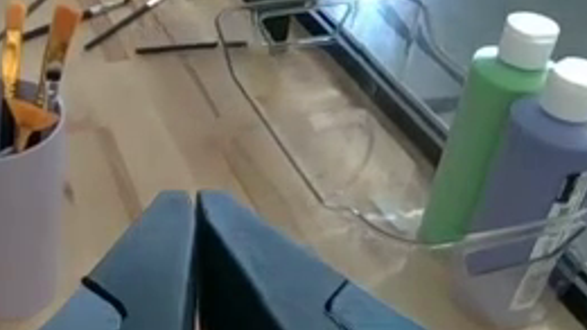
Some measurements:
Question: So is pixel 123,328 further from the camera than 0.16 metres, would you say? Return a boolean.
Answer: false

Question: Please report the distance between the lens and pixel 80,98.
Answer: approximately 60.0 centimetres

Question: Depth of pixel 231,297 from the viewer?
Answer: approximately 8.5 centimetres

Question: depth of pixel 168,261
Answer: approximately 8.0 centimetres

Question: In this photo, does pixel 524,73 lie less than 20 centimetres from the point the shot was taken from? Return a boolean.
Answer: false

